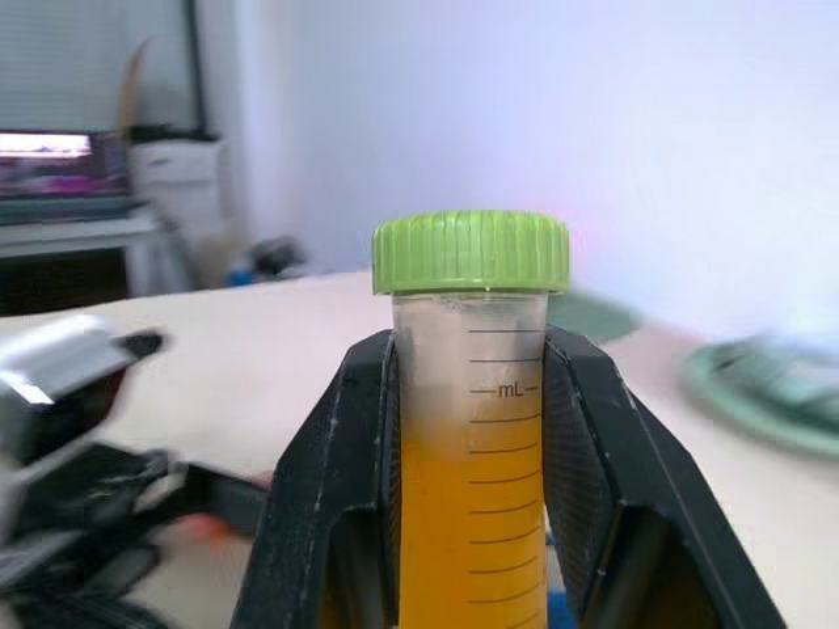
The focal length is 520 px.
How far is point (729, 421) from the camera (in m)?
0.45
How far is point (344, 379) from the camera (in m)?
0.08
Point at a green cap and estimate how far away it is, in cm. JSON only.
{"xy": [476, 249], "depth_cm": 8.2}
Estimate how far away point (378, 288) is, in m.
0.09
